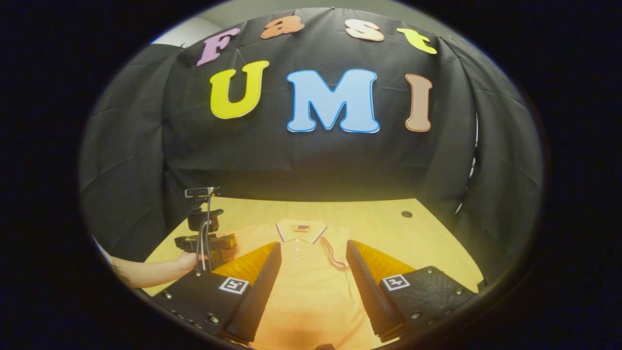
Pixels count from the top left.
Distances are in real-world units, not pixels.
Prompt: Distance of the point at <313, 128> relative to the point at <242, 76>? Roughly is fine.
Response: 44 cm

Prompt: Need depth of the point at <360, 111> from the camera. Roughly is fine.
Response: 51 cm

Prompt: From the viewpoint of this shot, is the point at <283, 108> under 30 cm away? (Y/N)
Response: N

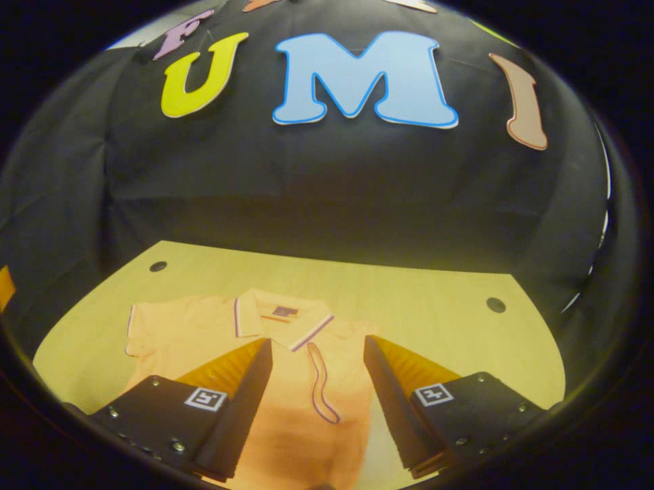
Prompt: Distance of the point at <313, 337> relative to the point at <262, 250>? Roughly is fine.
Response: 30 cm

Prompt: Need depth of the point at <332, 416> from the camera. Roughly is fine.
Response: 18 cm

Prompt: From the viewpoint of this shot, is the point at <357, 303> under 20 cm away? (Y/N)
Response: N

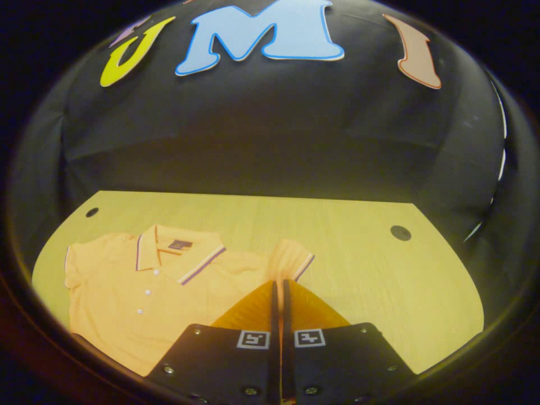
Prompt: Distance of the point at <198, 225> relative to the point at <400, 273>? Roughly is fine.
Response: 38 cm

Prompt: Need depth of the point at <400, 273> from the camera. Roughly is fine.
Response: 22 cm

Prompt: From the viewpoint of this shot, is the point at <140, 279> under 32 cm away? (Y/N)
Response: Y

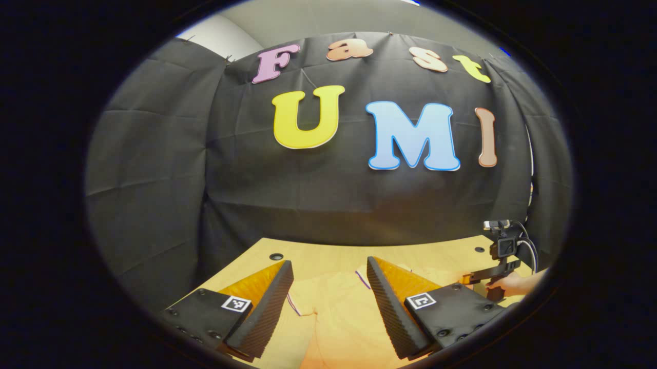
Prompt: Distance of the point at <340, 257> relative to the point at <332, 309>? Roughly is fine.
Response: 29 cm

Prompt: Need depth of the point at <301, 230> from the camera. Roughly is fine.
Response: 73 cm

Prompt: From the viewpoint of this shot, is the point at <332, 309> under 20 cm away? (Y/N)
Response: N

